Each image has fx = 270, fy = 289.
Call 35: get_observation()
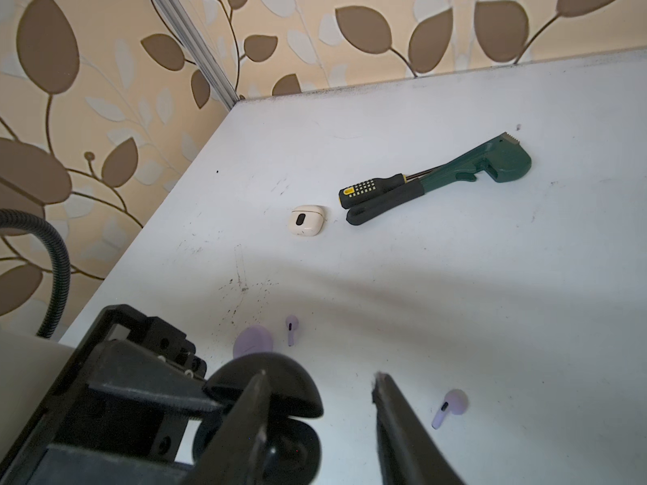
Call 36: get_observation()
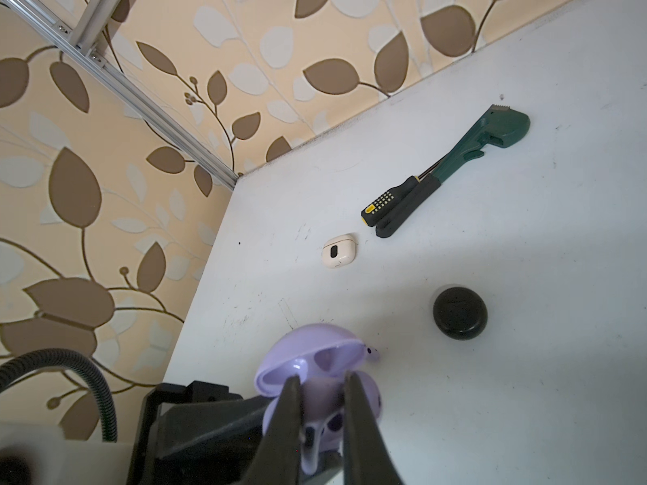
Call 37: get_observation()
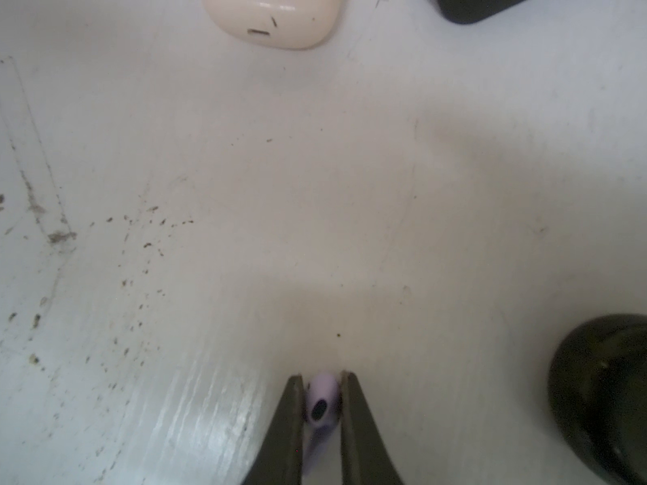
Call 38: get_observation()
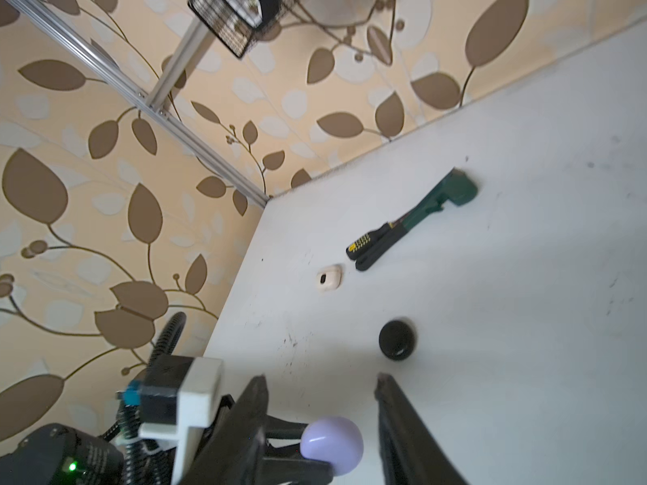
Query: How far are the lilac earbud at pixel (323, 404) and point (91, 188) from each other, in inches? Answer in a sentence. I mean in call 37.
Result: The real-world distance between the lilac earbud at pixel (323, 404) and point (91, 188) is approximately 4.6 in.
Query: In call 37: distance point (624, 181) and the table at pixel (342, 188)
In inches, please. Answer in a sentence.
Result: The 3D distance between point (624, 181) and the table at pixel (342, 188) comes to 4.1 in.
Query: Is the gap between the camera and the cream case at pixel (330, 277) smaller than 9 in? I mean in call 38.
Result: no
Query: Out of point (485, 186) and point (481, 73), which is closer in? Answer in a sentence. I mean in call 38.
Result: Of point (481, 73) and point (485, 186), the one nearer the lens is point (485, 186).
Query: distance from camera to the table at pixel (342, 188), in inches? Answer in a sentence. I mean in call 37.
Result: Along the camera's viewing axis, the table at pixel (342, 188) is 4.1 in out.
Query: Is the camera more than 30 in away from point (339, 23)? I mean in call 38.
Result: no
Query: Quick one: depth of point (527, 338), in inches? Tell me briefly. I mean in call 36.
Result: Measured from the camera, point (527, 338) is 9.7 in away.
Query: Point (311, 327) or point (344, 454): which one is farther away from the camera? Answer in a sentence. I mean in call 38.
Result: Between point (311, 327) and point (344, 454), the object deeper in the scene is point (311, 327).
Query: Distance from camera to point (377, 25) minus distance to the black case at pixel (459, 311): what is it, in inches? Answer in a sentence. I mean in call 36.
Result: Along the optical axis, point (377, 25) is offset behind the black case at pixel (459, 311) by 8.0 in.
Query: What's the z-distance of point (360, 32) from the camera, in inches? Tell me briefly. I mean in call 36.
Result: The photo places point (360, 32) at a depth of 19.2 in.
